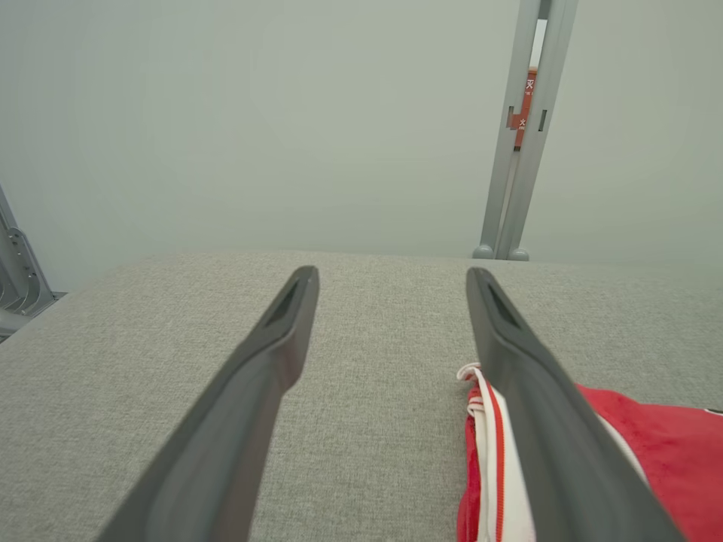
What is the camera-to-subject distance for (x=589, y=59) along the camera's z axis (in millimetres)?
531

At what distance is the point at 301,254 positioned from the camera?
16.83 inches

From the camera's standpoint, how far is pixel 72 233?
0.79m

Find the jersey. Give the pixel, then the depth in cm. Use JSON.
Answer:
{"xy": [690, 466], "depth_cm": 15.8}

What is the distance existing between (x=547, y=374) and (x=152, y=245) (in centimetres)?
86.0

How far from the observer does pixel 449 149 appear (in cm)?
63.5

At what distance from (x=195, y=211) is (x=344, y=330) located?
1.859 ft

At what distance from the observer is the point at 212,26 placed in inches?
22.38

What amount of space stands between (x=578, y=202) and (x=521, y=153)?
0.14 meters

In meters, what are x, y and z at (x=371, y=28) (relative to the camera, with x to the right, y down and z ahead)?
(0.016, -0.379, 0.551)

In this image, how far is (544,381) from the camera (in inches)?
2.86

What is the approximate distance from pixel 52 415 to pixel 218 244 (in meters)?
0.56

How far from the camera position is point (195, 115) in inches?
25.27

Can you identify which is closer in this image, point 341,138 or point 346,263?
point 346,263

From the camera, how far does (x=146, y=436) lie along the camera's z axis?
22.2 centimetres

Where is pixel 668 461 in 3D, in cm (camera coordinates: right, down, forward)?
(14.3, 8.9, 16.1)

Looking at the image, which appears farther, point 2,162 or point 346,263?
point 2,162

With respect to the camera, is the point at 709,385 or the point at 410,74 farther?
the point at 410,74
